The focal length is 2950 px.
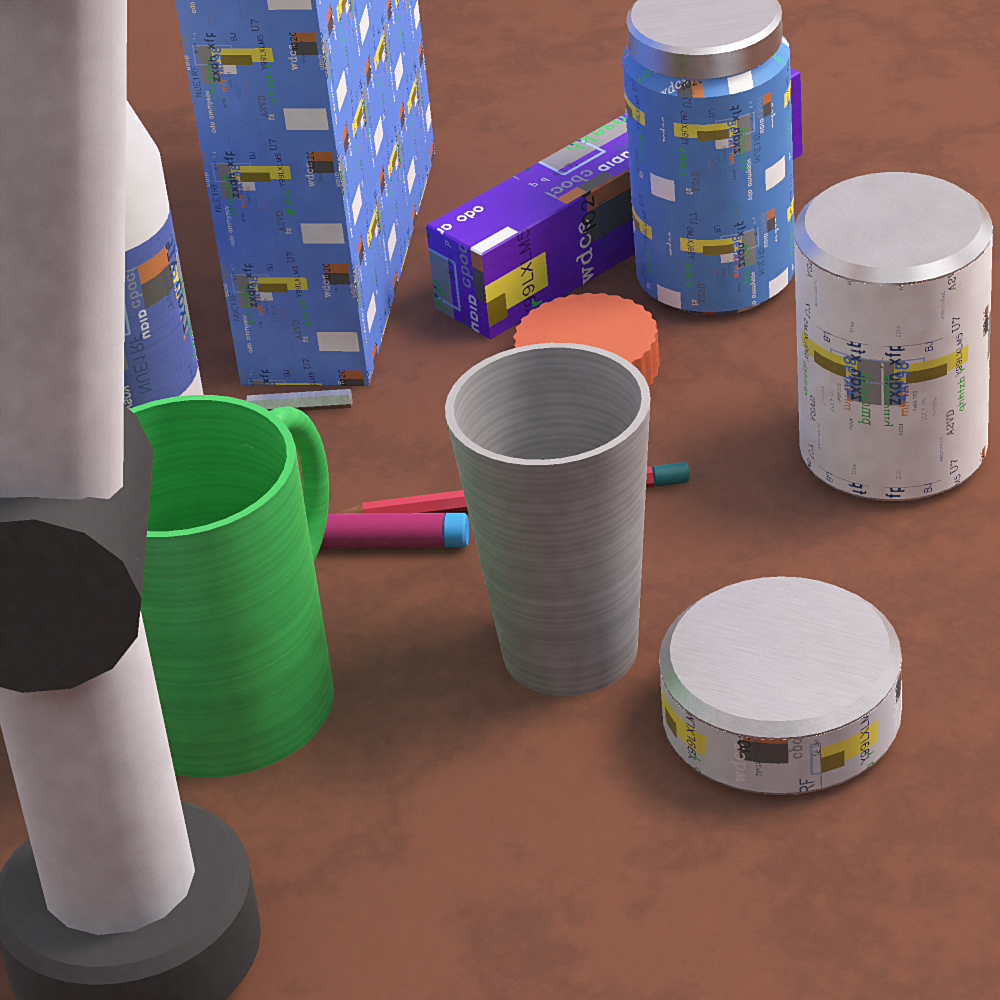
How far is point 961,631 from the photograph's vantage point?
1086 mm

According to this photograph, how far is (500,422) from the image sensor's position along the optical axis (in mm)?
1061

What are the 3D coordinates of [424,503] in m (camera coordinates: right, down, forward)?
(-0.030, 0.001, 1.161)

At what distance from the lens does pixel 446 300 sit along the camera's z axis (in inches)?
49.96

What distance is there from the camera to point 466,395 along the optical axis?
104.1cm

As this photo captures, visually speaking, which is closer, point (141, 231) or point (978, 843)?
point (978, 843)

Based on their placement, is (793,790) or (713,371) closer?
(793,790)

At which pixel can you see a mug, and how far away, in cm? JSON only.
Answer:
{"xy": [235, 581], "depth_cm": 100.7}

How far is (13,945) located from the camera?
0.955 meters

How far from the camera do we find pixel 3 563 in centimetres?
84.3

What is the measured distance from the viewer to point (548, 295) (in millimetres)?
1271

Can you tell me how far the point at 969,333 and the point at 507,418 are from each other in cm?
18.2

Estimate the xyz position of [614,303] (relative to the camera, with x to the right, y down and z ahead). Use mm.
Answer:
(48, -83, 1241)

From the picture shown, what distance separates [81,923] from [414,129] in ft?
1.620

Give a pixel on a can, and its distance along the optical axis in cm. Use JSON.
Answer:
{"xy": [781, 685], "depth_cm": 101.9}

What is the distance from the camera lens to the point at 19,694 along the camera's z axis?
0.892 metres

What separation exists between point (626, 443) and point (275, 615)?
13.7cm

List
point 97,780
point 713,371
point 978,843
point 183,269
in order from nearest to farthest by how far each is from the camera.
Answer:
point 97,780, point 978,843, point 713,371, point 183,269

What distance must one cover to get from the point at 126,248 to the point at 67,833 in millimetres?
282
